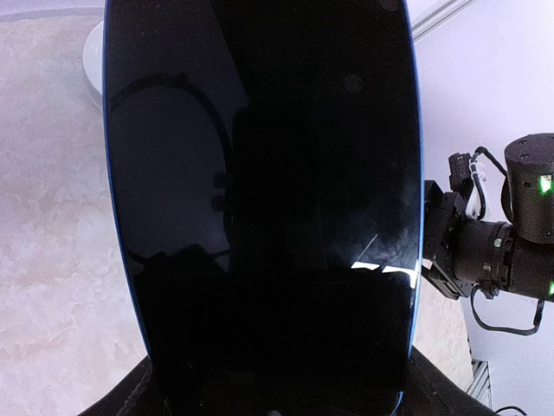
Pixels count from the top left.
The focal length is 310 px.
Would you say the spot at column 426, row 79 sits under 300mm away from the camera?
no
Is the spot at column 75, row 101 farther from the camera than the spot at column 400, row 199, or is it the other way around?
the spot at column 75, row 101
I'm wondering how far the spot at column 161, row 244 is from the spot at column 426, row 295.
468mm
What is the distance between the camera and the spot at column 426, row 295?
432mm
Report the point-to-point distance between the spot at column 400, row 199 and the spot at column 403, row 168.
7mm
